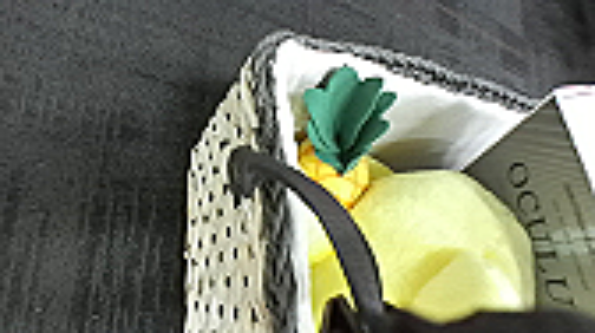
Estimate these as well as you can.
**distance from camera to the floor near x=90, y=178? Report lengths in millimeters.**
Roughly 298 millimeters

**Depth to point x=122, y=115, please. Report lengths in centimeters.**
Roughly 32 centimeters

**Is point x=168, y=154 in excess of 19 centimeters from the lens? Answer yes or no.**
Yes

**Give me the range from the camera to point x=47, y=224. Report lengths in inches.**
Roughly 11 inches

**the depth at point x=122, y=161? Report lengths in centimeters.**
Roughly 31 centimeters

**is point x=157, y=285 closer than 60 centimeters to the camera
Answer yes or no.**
Yes

